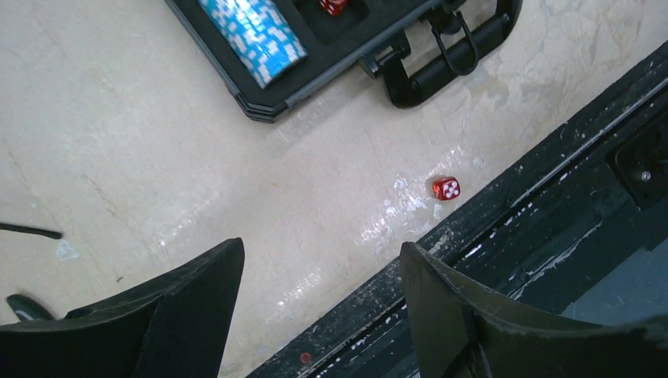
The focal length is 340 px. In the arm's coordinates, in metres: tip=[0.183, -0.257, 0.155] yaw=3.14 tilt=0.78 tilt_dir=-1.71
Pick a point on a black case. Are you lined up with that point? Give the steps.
Black case: pixel (344, 38)
Where the gripper would land if it went straight down: (305, 207)
Error right in the picture ≈ 0.024 m
Error up in the picture ≈ 0.122 m
Picture right, in the arm's axes = (cos(yaw), sin(yaw)) = (cos(3.14), sin(3.14)) = (-1.000, 0.002)
Picture up, in the arm's axes = (-sin(yaw), cos(yaw)) = (-0.002, -1.000)
Move = error right × picture right + error up × picture up = 0.024 × (-1.000, 0.002) + 0.122 × (-0.002, -1.000) = (-0.024, -0.122) m
New position = tip + move = (0.183, -0.257) + (-0.024, -0.122) = (0.159, -0.379) m
Distance to move = √((-0.024)² + (-0.122)²) = 0.124 m
Lined up (within 0.02 m)? 0.124 ≥ 0.02, so no
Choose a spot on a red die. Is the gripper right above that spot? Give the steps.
Red die: pixel (446, 185)
Where the gripper would land if it went straight down: (305, 207)
Error right in the picture ≈ 0.119 m
Error up in the picture ≈ 0.019 m
Picture right, in the arm's axes = (cos(yaw), sin(yaw)) = (cos(3.14), sin(3.14)) = (-1.000, 0.002)
Picture up, in the arm's axes = (-sin(yaw), cos(yaw)) = (-0.002, -1.000)
Move = error right × picture right + error up × picture up = 0.119 × (-1.000, 0.002) + 0.019 × (-0.002, -1.000) = (-0.119, -0.019) m
New position = tip + move = (0.183, -0.257) + (-0.119, -0.019) = (0.064, -0.276) m
Distance to move = √((-0.119)² + (-0.019)²) = 0.121 m
Lined up (within 0.02 m)? 0.121 ≥ 0.02, so no
